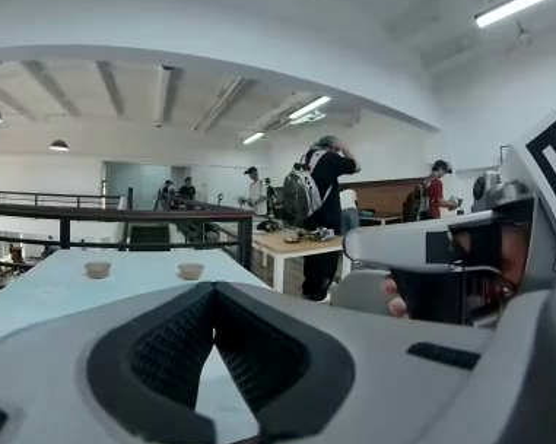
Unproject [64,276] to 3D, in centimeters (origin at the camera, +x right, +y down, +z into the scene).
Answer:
(-82.1, 27.6, 63.2)

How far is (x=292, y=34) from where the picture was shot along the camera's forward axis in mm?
1688

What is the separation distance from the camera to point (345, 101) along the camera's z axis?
2274 mm

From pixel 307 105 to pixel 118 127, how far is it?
4.970 meters

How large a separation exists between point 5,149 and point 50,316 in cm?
718.4

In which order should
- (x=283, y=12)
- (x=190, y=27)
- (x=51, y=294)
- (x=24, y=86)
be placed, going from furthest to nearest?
(x=24, y=86) → (x=283, y=12) → (x=190, y=27) → (x=51, y=294)

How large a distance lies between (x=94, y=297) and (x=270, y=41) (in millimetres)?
2186

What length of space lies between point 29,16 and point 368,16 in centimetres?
385.3

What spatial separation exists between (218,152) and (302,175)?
186.31 inches

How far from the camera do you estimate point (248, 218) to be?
1.652 meters

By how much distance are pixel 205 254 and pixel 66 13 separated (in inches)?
82.20

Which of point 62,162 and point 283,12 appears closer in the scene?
point 283,12

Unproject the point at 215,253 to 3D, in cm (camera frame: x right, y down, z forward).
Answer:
(-37.8, 20.4, 134.7)

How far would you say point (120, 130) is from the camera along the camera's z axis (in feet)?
15.075

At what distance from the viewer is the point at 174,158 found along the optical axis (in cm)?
552.1

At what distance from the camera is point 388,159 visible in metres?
4.538

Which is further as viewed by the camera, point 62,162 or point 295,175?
point 62,162

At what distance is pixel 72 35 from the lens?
28.28 inches

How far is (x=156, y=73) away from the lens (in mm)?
3459

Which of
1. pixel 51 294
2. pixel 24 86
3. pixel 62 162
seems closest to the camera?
pixel 51 294

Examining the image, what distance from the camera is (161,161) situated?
17.510ft

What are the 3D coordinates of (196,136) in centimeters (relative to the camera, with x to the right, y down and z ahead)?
(-230.7, -246.8, 574.8)

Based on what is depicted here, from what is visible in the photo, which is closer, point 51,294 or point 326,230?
point 51,294
